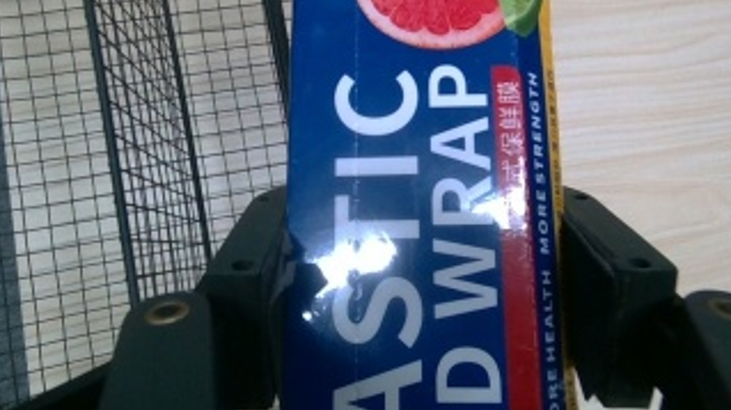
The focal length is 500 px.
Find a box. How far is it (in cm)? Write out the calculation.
Location: (427, 372)
Edges: (289, 190), (557, 190)
Span in pixels = 557 - 289 = 268 px
Actual span: about 4.5 cm
Depth = focal length * actual span / span in pixels = 500 * 4.5 / 268 = 8.4 cm
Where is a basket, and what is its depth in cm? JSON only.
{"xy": [19, 250], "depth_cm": 31.3}
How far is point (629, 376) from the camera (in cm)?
7.4
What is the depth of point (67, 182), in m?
0.322
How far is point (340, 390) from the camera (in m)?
0.078
